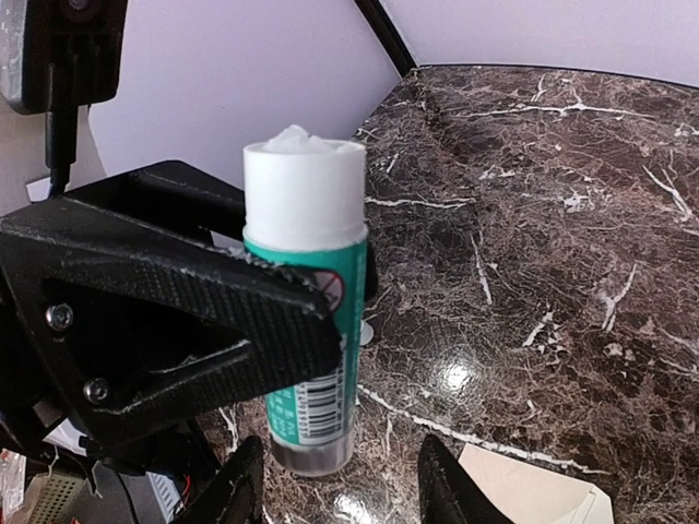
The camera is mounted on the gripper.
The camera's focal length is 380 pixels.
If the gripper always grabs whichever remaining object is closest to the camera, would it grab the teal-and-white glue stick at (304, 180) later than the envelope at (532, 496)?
no
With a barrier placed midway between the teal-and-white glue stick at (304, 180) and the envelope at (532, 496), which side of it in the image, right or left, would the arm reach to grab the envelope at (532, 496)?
right
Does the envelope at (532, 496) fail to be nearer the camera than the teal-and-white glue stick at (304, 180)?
yes
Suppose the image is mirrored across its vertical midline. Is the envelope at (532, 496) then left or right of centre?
left
